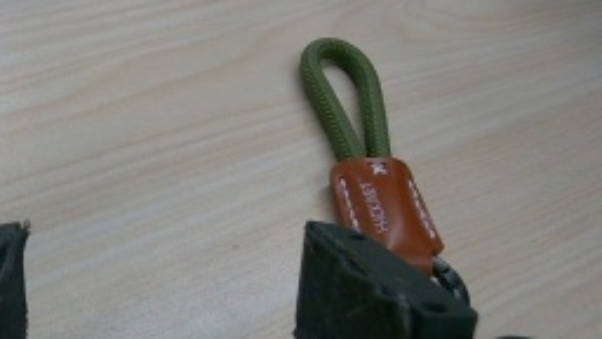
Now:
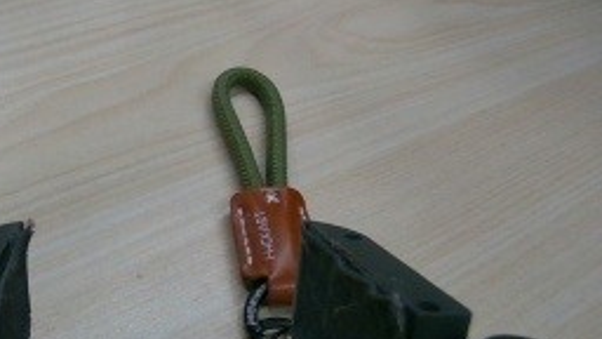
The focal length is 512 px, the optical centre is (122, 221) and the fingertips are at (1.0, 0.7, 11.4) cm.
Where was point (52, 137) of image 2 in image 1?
[133, 103]
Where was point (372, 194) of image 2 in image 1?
[480, 173]
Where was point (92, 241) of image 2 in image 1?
[183, 208]
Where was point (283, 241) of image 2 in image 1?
[394, 213]
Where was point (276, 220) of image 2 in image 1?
[386, 191]
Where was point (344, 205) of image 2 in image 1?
[449, 184]
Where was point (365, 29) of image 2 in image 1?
[454, 7]
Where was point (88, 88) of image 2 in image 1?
[167, 55]
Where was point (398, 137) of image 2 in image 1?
[501, 116]
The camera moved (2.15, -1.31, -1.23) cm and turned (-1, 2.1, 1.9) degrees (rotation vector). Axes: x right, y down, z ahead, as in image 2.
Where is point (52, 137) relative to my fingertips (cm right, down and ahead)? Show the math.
In image 1: (133, 103)
Lens distortion: small
Without the rotation = (133, 103) rotated by (1, -2.1, -1.9) degrees = (110, 94)
Parallax in x = 110 - 52 = 58 px
Pixels from centre = 110 - 122 = -12 px
Depth = (focal length · move right - pixels from centre · move ahead) / parallax = (512 · 2.15 - (-12) · (-1.23)) / 58 = (1100.8 - 14.76) / 58 = 1086.04 / 58 = 18.7 cm
Right of the camera = (x - centre x) · depth / focal length = (52 - 122) · 18.7 / 512 = -2.6 cm
Down from the camera = (y - centre y) · depth / focal length = (137 - 221) · 18.7 / 512 = -3.1 cm
Offset = (right, down, depth) - fingertips = (-2.6, -3.1, 18.7) - (1.0, 0.7, 11.4) = (-3.6, -3.8, 7.3) cm
Would closing now pinch that exact spot? no
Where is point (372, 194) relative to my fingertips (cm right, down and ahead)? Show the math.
In image 1: (480, 173)
Lens distortion: small
Without the rotation = (480, 173) rotated by (1, -2.1, -1.9) degrees = (452, 154)
Parallax in x = 452 - 372 = 80 px
Pixels from centre = 452 - 122 = 330 px
Depth = (focal length · move right - pixels from centre · move ahead) / parallax = (512 · 2.15 - 330 · (-1.23)) / 80 = (1100.8 - (-405.9)) / 80 = 1506.7 / 80 = 18.8 cm
Right of the camera = (x - centre x) · depth / focal length = (372 - 122) · 18.8 / 512 = 9.2 cm
Down from the camera = (y - centre y) · depth / focal length = (194 - 221) · 18.8 / 512 = -1.0 cm
Offset = (right, down, depth) - fingertips = (9.2, -1.0, 18.8) - (1.0, 0.7, 11.4) = (8.2, -1.7, 7.4) cm
Would closing now pinch that exact spot? no
